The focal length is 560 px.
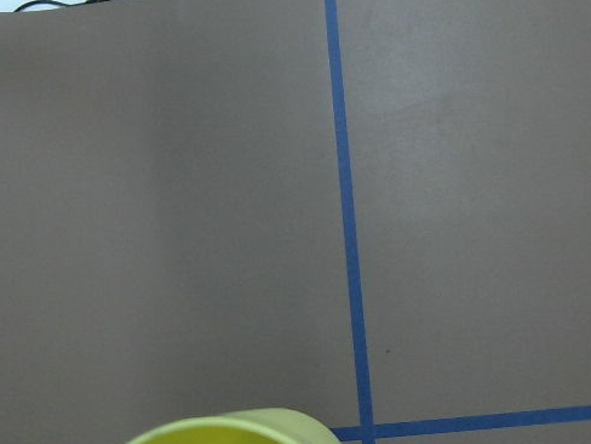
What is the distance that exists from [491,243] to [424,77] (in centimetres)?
15.4

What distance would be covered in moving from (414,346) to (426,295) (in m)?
0.040

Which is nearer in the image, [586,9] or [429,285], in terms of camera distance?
[429,285]

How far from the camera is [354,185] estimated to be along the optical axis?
0.461 m

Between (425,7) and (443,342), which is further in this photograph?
(425,7)

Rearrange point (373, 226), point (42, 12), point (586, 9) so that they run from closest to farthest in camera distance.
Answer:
point (373, 226), point (586, 9), point (42, 12)

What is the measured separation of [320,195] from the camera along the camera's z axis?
462 millimetres

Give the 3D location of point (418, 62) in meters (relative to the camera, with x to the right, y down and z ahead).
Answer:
(0.107, -0.138, 0.484)

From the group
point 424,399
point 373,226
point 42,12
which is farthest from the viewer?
point 42,12

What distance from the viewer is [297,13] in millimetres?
511

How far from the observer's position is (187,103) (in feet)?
1.641

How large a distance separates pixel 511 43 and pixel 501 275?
0.670 feet

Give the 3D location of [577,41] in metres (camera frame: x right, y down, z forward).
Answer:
(0.240, -0.154, 0.471)

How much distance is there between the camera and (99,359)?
447 mm

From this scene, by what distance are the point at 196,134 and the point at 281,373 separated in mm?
216

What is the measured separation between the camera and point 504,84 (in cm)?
46.9

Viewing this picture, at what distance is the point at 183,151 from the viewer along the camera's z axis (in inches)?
19.22

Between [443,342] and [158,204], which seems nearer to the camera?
[443,342]

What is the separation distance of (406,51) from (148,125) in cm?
23.5

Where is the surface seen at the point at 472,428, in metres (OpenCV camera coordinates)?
(0.130, 0.151, 0.400)

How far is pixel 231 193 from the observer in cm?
47.2

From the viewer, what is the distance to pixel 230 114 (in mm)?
492

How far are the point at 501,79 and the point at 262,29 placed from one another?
21.6 cm
